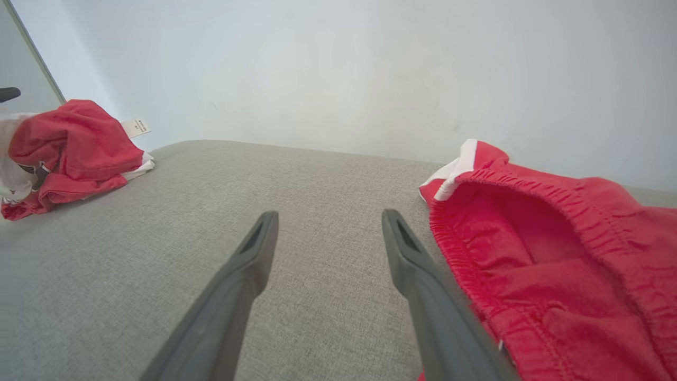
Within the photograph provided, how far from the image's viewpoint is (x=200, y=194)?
0.29 m

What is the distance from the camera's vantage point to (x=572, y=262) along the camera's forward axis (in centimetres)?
11.6

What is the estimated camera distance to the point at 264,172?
330 mm

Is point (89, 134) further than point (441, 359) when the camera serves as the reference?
Yes

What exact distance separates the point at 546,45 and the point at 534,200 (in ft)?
1.10

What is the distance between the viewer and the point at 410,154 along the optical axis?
492mm

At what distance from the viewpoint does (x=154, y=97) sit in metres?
0.77

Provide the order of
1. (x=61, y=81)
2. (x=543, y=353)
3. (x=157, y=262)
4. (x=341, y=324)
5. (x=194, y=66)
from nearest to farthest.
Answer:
(x=543, y=353) → (x=341, y=324) → (x=157, y=262) → (x=194, y=66) → (x=61, y=81)

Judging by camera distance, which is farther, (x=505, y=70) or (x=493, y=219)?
(x=505, y=70)

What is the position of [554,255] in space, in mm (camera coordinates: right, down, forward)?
(105, 22, 125)

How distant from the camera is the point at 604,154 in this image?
359 mm

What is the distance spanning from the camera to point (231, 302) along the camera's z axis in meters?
0.07

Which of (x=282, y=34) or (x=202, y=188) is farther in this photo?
(x=282, y=34)

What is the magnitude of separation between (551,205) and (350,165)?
23.8 cm

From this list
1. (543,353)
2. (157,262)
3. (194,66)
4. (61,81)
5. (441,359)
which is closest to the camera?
(441,359)

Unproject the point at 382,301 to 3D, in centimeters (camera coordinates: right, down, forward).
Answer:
(2.5, 5.6, 15.9)

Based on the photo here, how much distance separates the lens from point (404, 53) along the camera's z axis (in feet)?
1.35

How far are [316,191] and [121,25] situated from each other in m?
0.86

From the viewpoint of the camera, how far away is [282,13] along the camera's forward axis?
1.535 feet

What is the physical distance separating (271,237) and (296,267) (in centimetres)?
9.6

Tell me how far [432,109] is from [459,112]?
0.04 m

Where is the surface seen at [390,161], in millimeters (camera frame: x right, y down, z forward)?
(66, -66, 347)

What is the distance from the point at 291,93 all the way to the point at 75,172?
38.3cm
